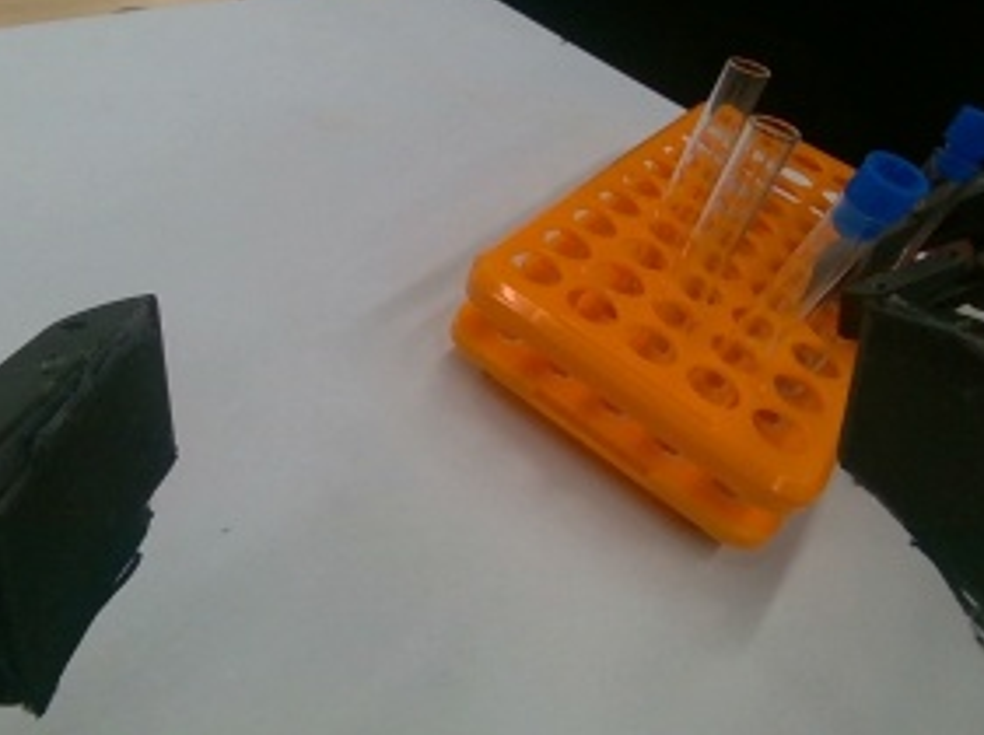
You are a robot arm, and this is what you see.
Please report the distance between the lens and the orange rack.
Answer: ~0.247 meters.
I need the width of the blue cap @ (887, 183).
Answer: ~0.016 meters.
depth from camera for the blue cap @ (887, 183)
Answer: ~0.187 meters.
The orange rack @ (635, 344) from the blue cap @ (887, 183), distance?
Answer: ~0.087 meters.
